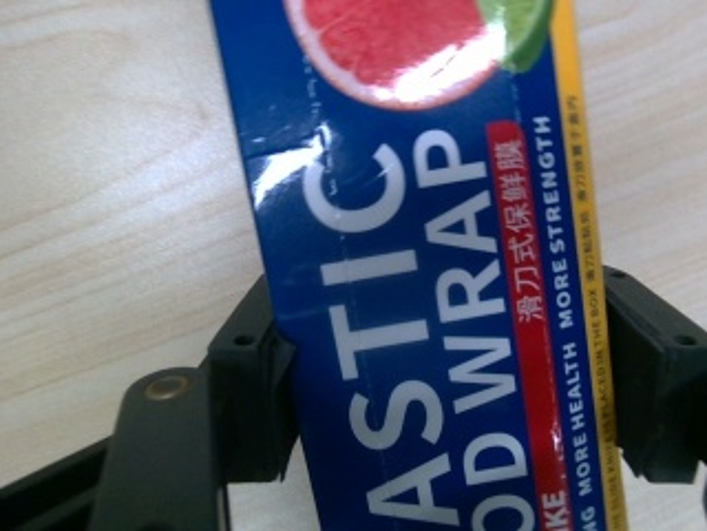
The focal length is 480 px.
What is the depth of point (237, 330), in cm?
7.5
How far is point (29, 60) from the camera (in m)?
0.106
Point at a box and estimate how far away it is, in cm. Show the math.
Position in the image: (407, 102)
Opposite edges: (267, 279), (597, 245)
Apparent size = sqrt((597 - 267)**2 + (279 - 245)**2) = 332 px
Physical size ~ 5.2 cm
Distance from the camera = focal length * physical size / apparent size = 480 * 5.2 / 332 = 7.5 cm
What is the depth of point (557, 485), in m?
0.080
